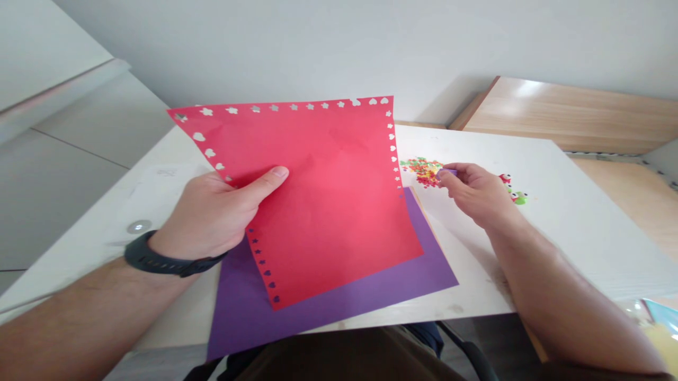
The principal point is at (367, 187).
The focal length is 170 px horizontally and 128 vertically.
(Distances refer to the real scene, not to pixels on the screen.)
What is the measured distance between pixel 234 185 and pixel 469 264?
1.151 feet

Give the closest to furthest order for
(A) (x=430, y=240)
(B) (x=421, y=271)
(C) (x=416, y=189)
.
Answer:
(B) (x=421, y=271), (A) (x=430, y=240), (C) (x=416, y=189)

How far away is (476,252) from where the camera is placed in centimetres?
26.9

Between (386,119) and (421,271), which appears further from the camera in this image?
(421,271)

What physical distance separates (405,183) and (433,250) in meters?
0.16

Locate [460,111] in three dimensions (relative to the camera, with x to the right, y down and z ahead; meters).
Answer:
(0.487, -0.531, 0.865)

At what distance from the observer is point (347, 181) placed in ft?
0.73

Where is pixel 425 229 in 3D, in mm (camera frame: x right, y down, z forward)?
(98, 92, 279)

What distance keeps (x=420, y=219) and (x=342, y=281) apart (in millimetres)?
168

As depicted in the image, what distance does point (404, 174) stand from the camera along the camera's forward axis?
34.6 cm

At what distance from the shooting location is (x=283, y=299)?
19.6 centimetres

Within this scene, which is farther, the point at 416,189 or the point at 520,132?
the point at 520,132

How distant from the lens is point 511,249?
0.21 meters

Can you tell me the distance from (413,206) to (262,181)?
0.24m

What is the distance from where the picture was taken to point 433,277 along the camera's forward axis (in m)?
0.24

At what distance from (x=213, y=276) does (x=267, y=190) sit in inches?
6.22

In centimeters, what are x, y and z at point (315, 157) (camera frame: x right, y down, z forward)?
(-6.4, -5.0, 20.5)

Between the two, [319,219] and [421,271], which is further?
[421,271]

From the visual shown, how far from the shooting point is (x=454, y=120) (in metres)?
0.89

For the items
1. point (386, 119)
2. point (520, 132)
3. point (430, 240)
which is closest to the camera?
point (386, 119)

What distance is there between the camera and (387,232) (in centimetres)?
23.9

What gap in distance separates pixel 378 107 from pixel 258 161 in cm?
16.2

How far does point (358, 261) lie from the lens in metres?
0.22
